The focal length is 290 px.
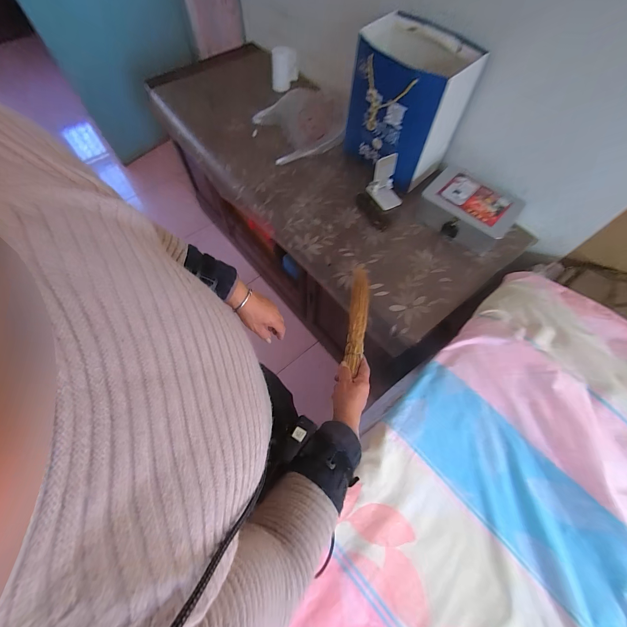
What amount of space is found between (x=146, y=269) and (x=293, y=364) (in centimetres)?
118.7

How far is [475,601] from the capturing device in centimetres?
46.9

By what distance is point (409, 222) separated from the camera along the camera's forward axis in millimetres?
870

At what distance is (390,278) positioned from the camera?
2.556 feet

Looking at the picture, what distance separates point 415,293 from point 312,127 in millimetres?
718

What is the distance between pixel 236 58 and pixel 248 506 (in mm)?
1701

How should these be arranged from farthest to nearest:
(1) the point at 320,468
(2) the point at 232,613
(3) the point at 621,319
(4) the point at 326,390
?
(4) the point at 326,390 → (3) the point at 621,319 → (1) the point at 320,468 → (2) the point at 232,613

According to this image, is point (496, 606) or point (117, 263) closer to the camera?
point (117, 263)

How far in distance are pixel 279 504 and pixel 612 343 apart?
769 mm

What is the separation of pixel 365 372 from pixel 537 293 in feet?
1.626

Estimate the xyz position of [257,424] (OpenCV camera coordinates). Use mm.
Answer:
(-51, 101, 260)

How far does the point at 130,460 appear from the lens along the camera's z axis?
156 mm

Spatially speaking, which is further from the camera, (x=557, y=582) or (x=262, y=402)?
(x=557, y=582)

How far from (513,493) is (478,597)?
7.04 inches

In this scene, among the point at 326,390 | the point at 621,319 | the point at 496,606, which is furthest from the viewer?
the point at 326,390

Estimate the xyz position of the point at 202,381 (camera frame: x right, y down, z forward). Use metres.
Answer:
(-0.084, 0.052, 0.217)

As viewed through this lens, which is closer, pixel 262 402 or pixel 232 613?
pixel 232 613

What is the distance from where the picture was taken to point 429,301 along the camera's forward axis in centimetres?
74.9

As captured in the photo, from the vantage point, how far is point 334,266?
2.604 feet

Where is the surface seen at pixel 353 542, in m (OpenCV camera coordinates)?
(0.069, 0.397, 0.497)

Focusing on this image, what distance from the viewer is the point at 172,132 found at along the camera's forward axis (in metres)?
1.156

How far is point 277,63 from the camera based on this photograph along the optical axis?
1166mm

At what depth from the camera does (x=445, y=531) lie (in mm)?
505
